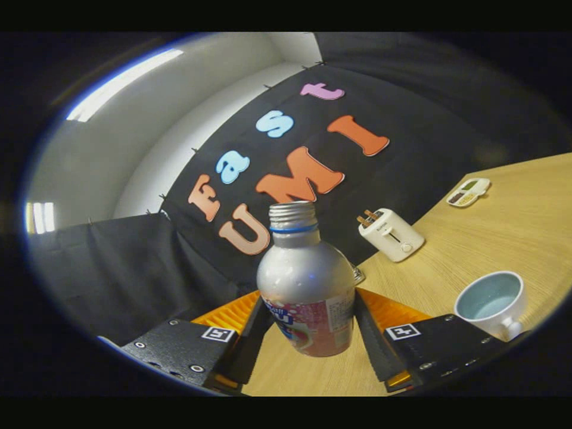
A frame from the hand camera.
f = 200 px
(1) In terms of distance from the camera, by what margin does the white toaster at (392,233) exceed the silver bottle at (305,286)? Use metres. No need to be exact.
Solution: 0.39 meters
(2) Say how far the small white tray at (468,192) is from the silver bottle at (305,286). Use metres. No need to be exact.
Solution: 0.66 meters
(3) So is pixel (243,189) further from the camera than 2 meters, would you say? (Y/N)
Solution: N
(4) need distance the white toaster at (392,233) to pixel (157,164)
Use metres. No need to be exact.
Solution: 2.00 meters
